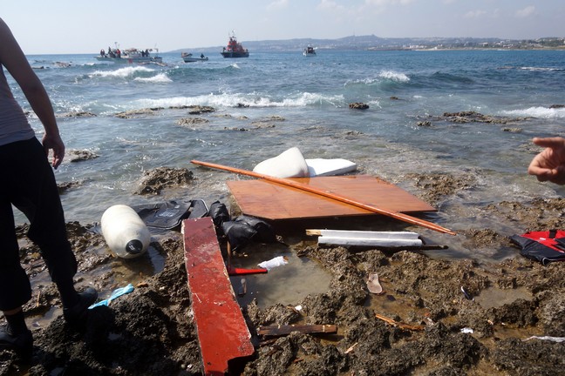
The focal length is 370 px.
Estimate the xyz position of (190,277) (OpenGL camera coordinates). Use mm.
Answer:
(-864, -840, -3482)

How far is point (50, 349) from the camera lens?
280 centimetres

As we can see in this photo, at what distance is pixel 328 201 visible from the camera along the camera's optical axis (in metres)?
5.50

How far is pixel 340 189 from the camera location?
6.06m

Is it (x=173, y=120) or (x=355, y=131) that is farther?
(x=173, y=120)

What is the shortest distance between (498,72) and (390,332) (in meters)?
39.6

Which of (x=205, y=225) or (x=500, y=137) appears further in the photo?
(x=500, y=137)

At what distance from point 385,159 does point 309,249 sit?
495 cm

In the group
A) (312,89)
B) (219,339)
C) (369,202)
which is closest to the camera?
(219,339)

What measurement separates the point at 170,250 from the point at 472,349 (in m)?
3.41

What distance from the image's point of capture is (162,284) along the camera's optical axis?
3.80 meters

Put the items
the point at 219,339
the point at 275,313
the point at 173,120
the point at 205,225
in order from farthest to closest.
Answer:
the point at 173,120, the point at 205,225, the point at 275,313, the point at 219,339

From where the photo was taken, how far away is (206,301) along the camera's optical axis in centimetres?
315

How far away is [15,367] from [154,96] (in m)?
21.0

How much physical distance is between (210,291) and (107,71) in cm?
4006

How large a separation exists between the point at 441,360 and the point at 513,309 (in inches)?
46.0

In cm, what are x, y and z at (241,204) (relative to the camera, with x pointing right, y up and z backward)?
(-60, -24, -534)

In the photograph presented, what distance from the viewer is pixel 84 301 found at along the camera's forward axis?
9.90 feet

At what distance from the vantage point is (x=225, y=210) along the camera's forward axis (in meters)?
5.18

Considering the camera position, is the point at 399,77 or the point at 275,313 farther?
the point at 399,77

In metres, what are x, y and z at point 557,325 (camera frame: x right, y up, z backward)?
(2.20, -1.10, -2.96)

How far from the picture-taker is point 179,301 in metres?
3.60

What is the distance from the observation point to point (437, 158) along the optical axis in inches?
346
